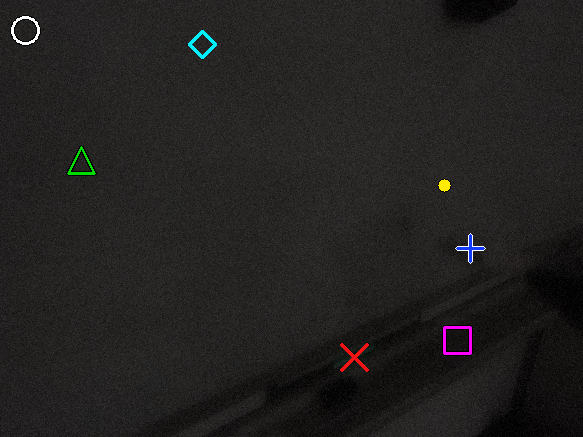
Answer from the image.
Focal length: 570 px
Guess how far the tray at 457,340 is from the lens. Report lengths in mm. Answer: Around 559 millimetres
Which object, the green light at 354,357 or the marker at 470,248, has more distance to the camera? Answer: The green light
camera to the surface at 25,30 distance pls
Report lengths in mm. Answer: Around 257 millimetres
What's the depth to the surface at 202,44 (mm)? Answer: Around 309 millimetres
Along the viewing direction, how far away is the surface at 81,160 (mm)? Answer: Around 295 millimetres
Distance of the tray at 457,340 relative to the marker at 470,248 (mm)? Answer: Around 245 millimetres
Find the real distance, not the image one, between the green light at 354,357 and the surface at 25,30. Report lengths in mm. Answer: Around 377 millimetres
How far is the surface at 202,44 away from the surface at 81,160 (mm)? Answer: Around 88 millimetres
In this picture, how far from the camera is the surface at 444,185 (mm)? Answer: Around 505 millimetres
